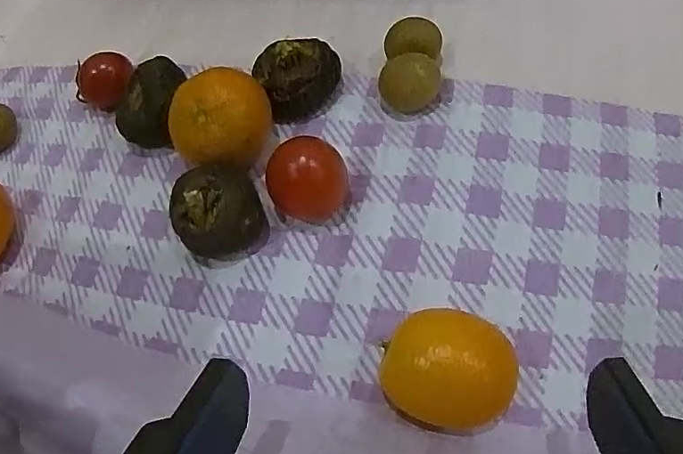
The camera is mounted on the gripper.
Which way should I push the orange seen at (x=450, y=369) to get it closer to the dark wrinkled fruit seen at (x=297, y=72): left or right, from the camera's view?
left
Suppose the left side of the image were blacked out. Would the orange seen at (x=450, y=369) be hidden?
no
